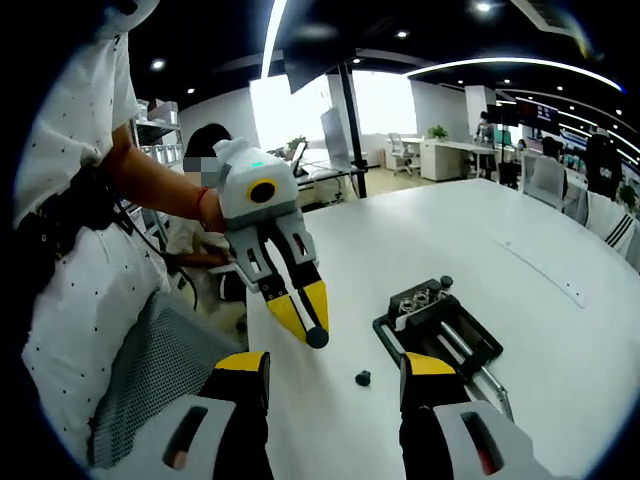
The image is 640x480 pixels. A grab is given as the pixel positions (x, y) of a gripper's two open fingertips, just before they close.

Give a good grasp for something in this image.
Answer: [[346, 380], [379, 378]]

